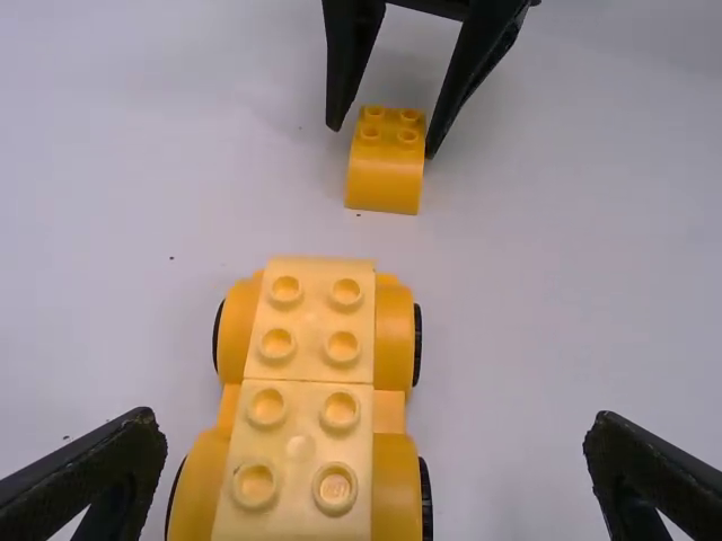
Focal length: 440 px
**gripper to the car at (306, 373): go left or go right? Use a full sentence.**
To grasp the car at (306, 373), the jaws have to slide left.

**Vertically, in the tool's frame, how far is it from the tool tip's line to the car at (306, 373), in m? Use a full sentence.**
In the wrist view, the vertical jog that puts the tool tip in line with the car at (306, 373) is 0.004m up.

